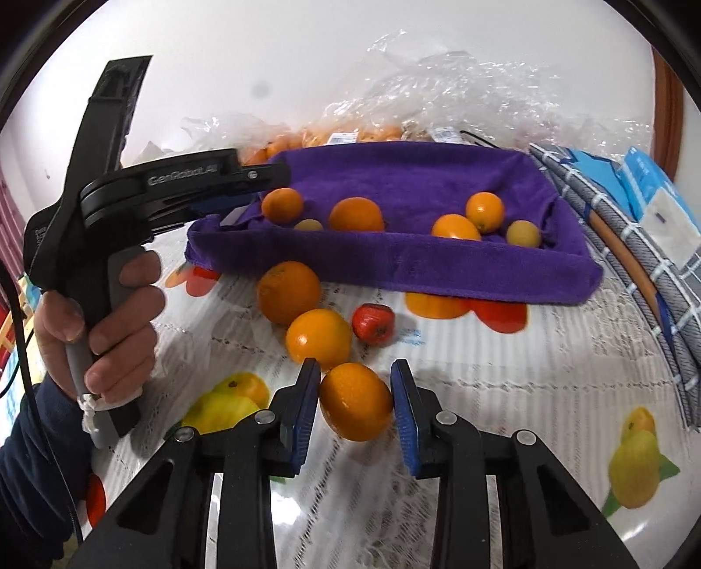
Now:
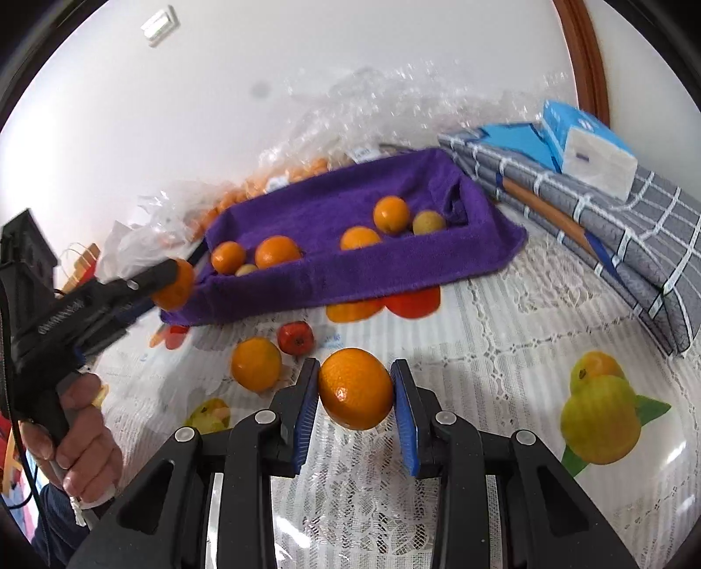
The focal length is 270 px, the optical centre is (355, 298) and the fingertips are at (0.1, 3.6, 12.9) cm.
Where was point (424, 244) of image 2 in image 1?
[534, 258]
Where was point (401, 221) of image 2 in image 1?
[496, 223]
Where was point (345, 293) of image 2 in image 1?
[432, 284]
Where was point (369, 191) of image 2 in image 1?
[451, 177]
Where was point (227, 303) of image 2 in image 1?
[280, 258]
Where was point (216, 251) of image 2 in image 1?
[270, 196]
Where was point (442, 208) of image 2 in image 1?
[538, 222]
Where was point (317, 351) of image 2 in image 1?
[393, 343]
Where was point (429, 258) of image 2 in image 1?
[530, 275]
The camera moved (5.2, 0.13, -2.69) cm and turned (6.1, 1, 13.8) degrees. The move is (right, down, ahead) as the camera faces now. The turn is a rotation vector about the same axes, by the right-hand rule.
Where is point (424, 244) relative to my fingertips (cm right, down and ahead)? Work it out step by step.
In image 1: (534, 258)
Lens distortion: too large to triangulate
Depth ~ 16.6 cm
Right of the camera ~ 4.4 cm
Down from the camera ~ -3.4 cm
From the fingertips = (right, down, depth) - fingertips = (4.4, -3.4, 16.6) - (0.1, 3.6, 12.9) = (4.3, -7.0, 3.7) cm
If I closed now, would that point be between the fingertips? no
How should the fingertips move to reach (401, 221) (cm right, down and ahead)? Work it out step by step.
In image 1: (496, 223)
Lens distortion: too large to triangulate
Depth ~ 21.6 cm
Right of the camera ~ 3.8 cm
Down from the camera ~ -6.4 cm
From the fingertips = (right, down, depth) - fingertips = (3.8, -6.4, 21.6) - (0.1, 3.6, 12.9) = (3.7, -10.0, 8.7) cm
If I closed now, would that point be between the fingertips? no
